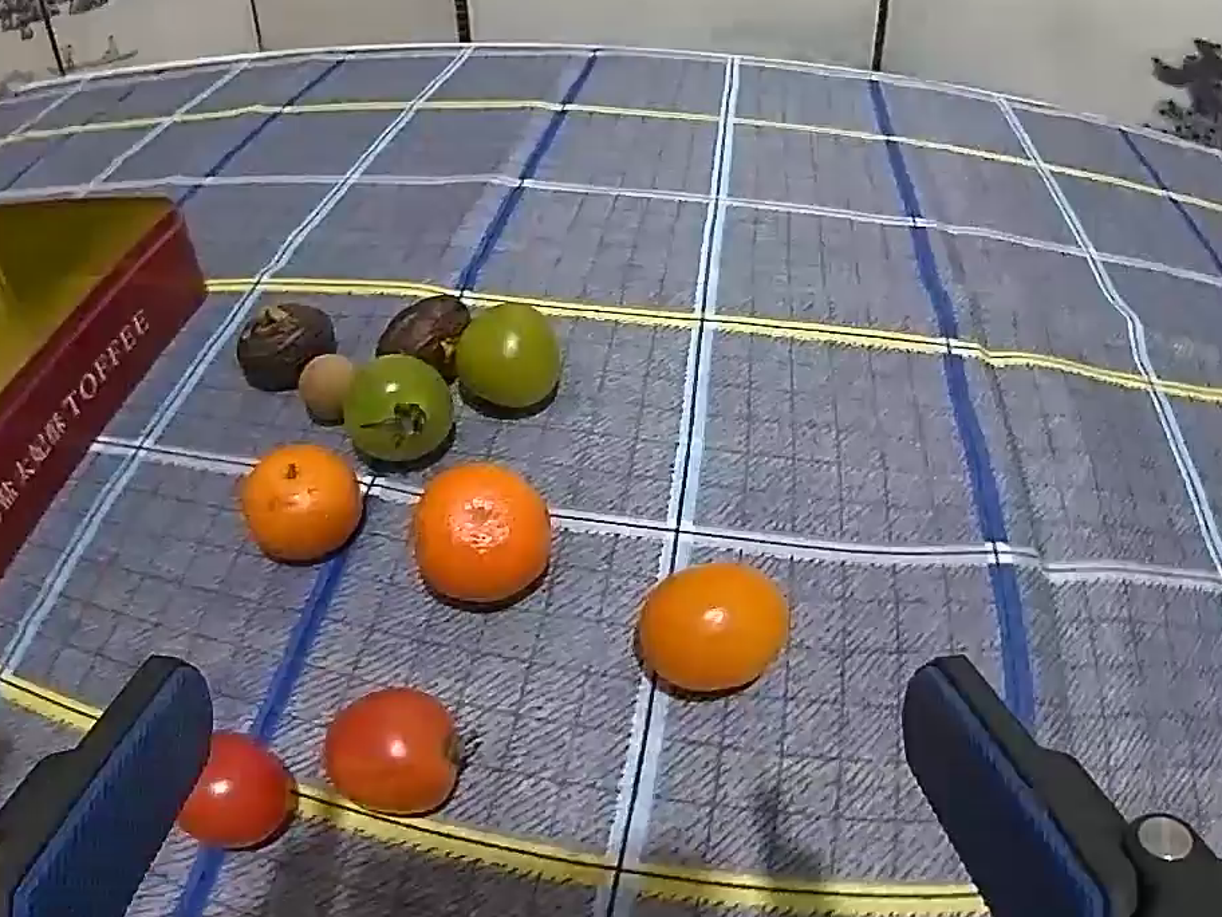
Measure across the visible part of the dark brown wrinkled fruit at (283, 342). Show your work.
Physical size ≈ 4.0 cm
Opposite edges: (246, 377), (321, 309)
Size in pixels = sqrt((321 - 246)^2 + (377 - 309)^2) = 101 px
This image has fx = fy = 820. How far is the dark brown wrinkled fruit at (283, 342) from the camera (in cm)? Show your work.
Depth = focal length * physical size / size in pixels = 820 * 4.0 / 101 = 32.5 cm
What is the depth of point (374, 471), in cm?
28.3
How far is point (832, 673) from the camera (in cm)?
22.0
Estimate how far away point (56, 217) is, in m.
0.357
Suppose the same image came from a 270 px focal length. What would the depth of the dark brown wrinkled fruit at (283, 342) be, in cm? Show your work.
Depth = focal length * physical size / size in pixels = 270 * 4.0 / 101 = 10.7 cm
